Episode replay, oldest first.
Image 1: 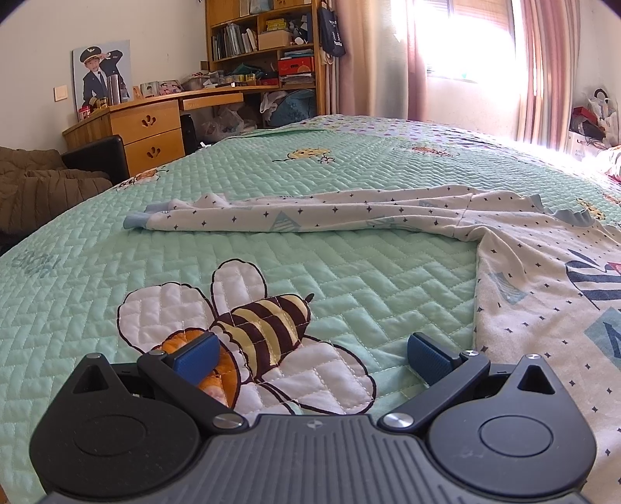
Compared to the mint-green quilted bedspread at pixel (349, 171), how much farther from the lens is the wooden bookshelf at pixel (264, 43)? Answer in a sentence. The extra depth of the wooden bookshelf at pixel (264, 43) over the mint-green quilted bedspread at pixel (349, 171) is 129.1 cm.
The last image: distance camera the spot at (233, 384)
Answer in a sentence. Measured from the camera, the spot at (233, 384) is 12.4 cm away.
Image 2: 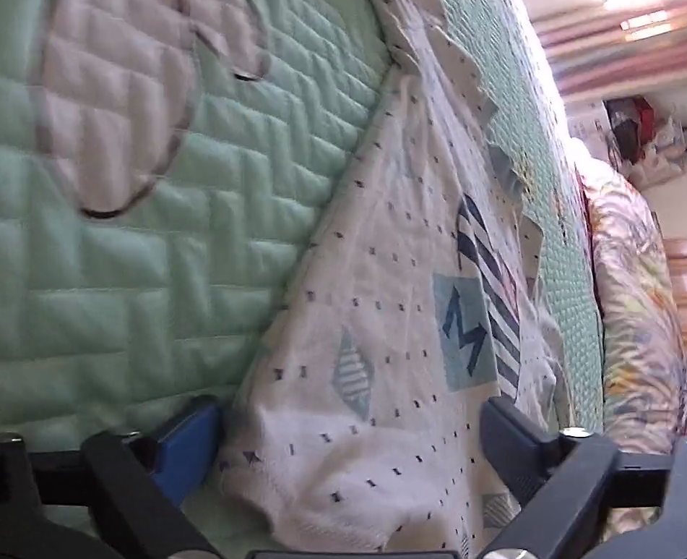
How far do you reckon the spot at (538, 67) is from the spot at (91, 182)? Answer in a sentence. The distance separating the spot at (538, 67) and the spot at (91, 182) is roughly 140.9 cm.
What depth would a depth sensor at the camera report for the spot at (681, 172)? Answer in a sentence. The distance between the lens and the spot at (681, 172) is 239.5 cm.
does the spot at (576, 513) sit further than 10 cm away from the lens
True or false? False.
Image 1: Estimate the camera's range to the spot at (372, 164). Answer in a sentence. The spot at (372, 164) appears at a camera distance of 47.0 cm.
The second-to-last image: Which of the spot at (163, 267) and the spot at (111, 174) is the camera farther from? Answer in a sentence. Of the spot at (163, 267) and the spot at (111, 174), the camera is farther from the spot at (111, 174).
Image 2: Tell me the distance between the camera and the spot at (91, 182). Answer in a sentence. The camera is separated from the spot at (91, 182) by 11.2 cm.
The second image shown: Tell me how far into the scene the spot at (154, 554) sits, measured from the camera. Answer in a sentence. Along the camera's viewing axis, the spot at (154, 554) is 6.1 cm out.
